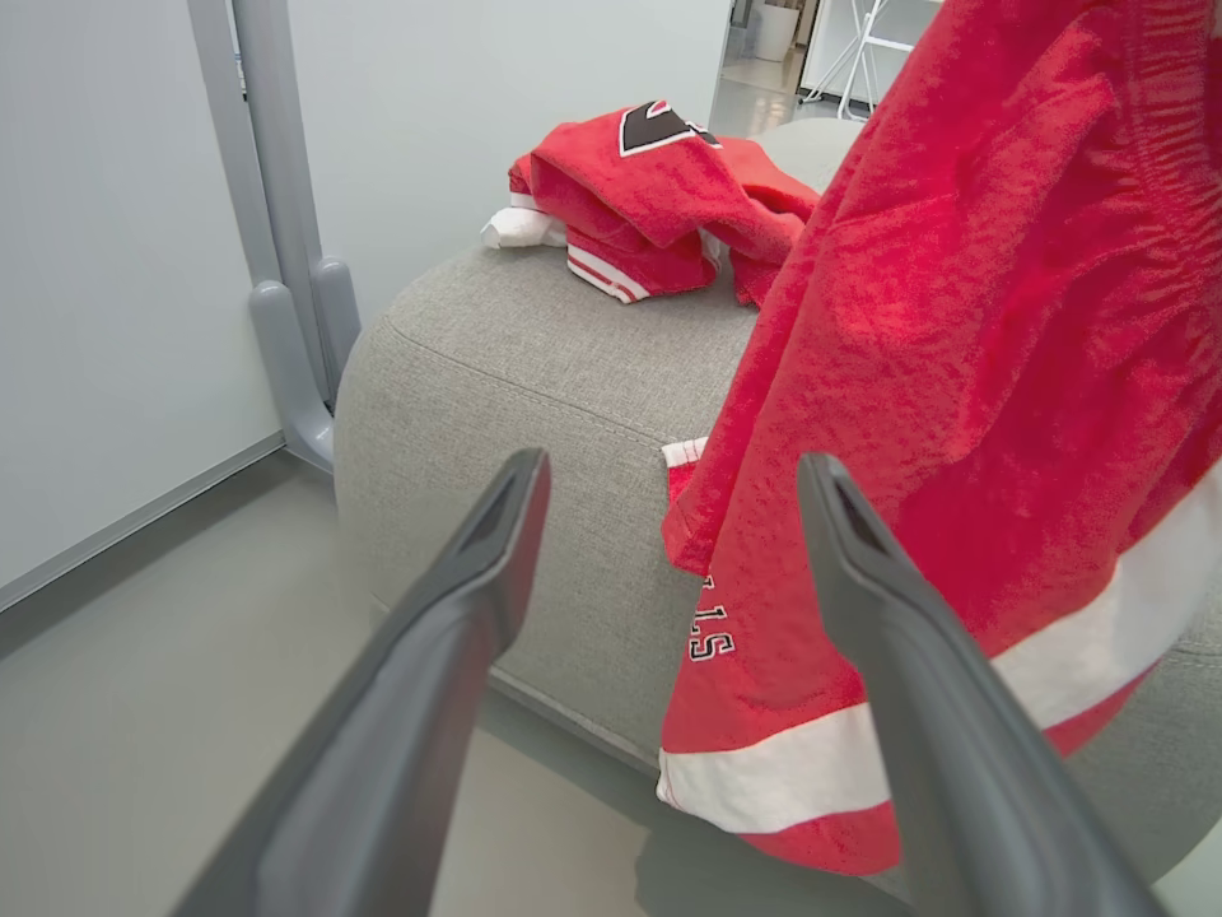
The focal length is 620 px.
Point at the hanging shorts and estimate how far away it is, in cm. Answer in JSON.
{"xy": [985, 420], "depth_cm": 18.2}
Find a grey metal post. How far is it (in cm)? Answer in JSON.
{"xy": [279, 228], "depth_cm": 59.0}
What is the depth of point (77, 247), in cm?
44.5
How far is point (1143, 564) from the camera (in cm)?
18.1
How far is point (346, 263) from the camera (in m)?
0.671
